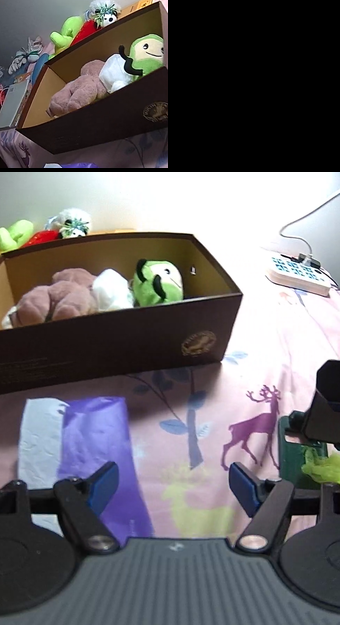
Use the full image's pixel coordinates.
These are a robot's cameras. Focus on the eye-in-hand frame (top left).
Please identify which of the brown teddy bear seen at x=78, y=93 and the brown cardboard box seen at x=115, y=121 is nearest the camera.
Looks like the brown cardboard box.
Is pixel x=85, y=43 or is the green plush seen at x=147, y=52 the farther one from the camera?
pixel x=85, y=43
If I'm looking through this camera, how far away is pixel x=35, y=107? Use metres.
0.502 metres from the camera.
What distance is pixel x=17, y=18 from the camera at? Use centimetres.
Estimated at 98.8 centimetres.
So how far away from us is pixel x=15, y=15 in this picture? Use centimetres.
I'd estimate 97.2 centimetres.
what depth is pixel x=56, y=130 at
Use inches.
I'd say 15.3 inches.
